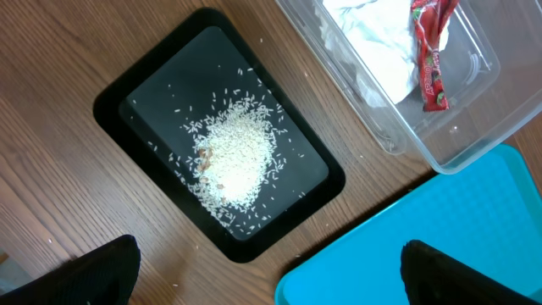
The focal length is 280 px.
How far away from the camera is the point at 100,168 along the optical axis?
14.11 inches

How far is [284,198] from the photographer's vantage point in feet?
1.27

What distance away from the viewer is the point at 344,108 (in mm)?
367

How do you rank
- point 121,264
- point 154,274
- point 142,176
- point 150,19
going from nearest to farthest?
point 121,264 → point 150,19 → point 142,176 → point 154,274

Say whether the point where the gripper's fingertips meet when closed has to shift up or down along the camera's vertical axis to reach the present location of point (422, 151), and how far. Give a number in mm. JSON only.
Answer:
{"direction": "up", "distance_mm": 36}

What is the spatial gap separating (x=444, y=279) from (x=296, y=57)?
1.041 feet

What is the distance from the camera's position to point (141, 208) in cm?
37.4

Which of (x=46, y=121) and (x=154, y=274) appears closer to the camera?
(x=46, y=121)

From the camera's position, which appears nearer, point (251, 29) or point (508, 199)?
point (251, 29)

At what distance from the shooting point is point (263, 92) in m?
0.35

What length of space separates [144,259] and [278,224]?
197mm

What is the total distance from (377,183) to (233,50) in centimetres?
26.8

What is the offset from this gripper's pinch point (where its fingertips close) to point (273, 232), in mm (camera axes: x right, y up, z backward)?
(2, -78, -297)

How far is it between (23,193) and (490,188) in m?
0.66

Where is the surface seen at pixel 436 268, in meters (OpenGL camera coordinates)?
(0.046, -0.032, -0.077)

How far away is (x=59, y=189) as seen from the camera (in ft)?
1.18

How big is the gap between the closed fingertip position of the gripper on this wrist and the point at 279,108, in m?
0.28

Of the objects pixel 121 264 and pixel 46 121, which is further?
pixel 46 121

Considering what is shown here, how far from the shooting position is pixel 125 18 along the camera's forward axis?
0.32 metres

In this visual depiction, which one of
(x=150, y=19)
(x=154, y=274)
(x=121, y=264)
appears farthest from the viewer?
(x=154, y=274)

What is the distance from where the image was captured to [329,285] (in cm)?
42.1

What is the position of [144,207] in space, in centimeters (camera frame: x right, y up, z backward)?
(-17.6, -7.3, -37.4)

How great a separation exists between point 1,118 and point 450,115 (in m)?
0.58

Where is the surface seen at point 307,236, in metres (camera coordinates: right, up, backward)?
(0.051, -0.121, -0.403)

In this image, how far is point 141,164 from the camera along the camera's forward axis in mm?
360

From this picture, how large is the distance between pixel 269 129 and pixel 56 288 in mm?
314

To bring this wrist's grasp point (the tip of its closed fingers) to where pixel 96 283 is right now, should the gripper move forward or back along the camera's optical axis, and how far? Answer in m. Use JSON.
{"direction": "back", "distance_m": 0.023}
